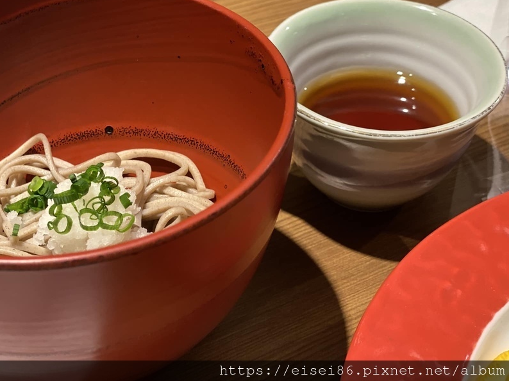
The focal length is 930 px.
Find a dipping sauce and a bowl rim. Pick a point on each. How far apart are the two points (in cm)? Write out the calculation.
Dipping sauce: at (378, 99), depth ≈ 35.2 cm
Bowl rim: at (397, 134), depth ≈ 29.3 cm
Difference across the image ≈ 1.5 cm
Depth difference = 35.2 − 29.3 = 5.9 cm
Straight-line distance = √(difference across the image² + depth difference²) = √(1.5² + 5.9²) = 6.1 cm
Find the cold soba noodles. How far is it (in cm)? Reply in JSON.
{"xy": [59, 202], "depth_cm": 29.0}
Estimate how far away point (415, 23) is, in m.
0.346
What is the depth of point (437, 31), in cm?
34.3
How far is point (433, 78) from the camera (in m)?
0.346
